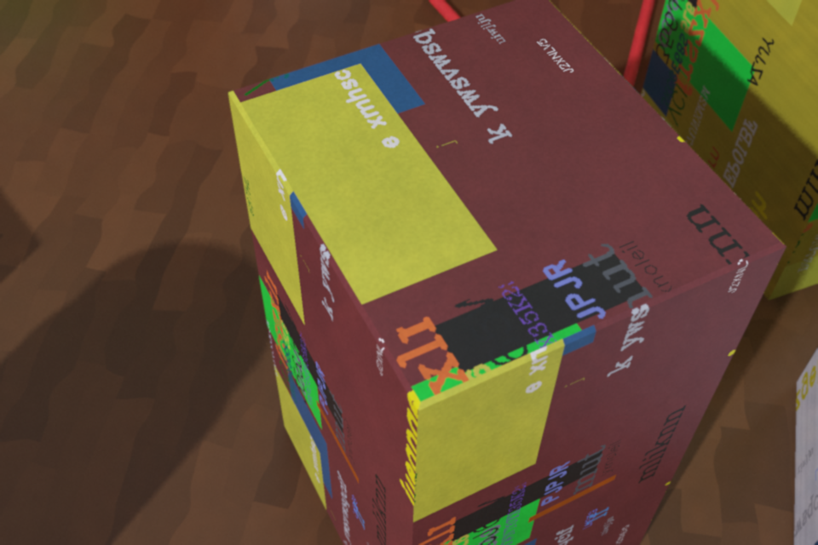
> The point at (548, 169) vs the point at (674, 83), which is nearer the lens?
Should be the point at (548, 169).
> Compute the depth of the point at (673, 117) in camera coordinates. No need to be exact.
The camera is 14 in from the point at (673, 117).
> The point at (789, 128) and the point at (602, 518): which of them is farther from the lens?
The point at (789, 128).
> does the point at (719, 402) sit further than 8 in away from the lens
Yes
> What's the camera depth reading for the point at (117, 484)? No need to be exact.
The camera is 11 in from the point at (117, 484).
